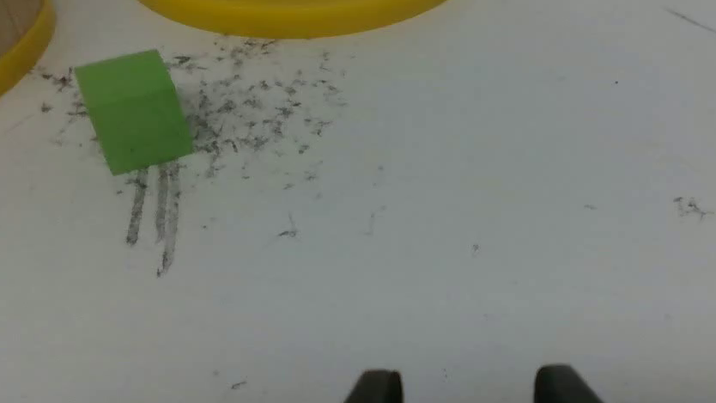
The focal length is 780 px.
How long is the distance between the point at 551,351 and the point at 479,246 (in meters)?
0.056

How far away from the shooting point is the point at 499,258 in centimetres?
29.7

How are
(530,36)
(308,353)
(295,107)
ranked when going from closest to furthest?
(308,353), (295,107), (530,36)

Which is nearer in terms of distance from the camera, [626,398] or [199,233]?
[626,398]

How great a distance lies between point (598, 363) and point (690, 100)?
16.9 centimetres

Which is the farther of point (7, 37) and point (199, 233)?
point (7, 37)

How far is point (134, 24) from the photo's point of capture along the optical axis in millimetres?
447

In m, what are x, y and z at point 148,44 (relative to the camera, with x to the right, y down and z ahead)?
(-0.110, -0.083, 0.431)

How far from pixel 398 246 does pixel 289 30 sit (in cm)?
16.8

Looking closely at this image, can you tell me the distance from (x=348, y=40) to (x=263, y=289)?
7.03 inches

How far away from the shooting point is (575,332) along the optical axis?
26.7cm

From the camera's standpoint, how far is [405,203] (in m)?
0.324

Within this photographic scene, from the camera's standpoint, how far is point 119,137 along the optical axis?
1.111 feet

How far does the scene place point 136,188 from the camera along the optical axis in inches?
13.42

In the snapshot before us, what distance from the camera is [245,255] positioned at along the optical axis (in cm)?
30.7

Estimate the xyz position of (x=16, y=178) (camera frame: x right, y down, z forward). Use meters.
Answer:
(-0.145, -0.010, 0.351)

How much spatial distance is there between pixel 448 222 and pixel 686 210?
0.321 ft

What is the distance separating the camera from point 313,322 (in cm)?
28.0

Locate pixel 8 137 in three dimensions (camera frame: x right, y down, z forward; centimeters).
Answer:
(-15.8, -2.9, 37.5)

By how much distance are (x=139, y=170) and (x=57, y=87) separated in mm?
86

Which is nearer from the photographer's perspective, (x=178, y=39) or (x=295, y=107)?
(x=295, y=107)

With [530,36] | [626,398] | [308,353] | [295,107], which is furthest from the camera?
[530,36]

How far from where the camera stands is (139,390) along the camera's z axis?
0.264 m
